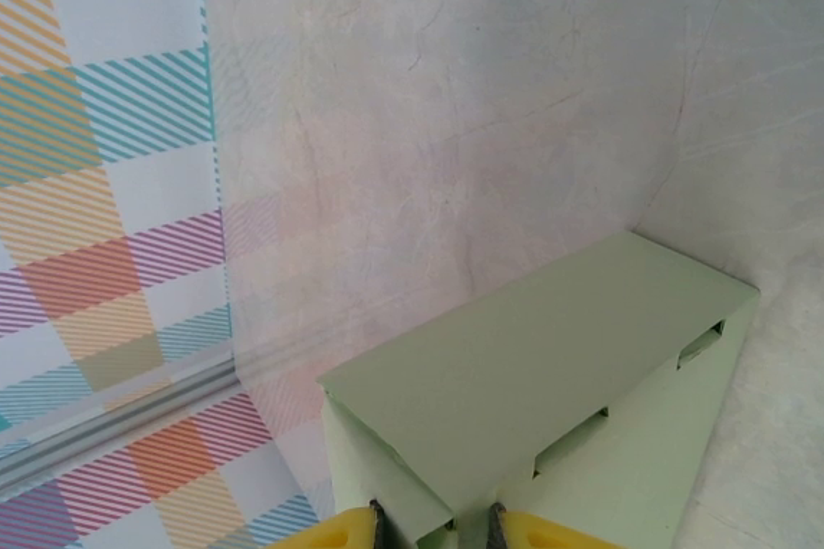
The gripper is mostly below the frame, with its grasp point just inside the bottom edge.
Q1. How far are the fingers' ends from the box at (539, 368)?
A1. approx. 37 millimeters

